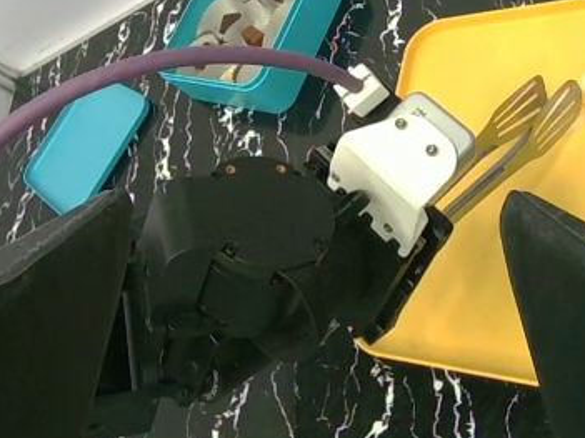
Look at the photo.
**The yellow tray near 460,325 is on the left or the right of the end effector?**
Right.

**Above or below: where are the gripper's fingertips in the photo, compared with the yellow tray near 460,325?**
Above.

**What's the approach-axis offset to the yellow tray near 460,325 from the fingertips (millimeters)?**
113mm.

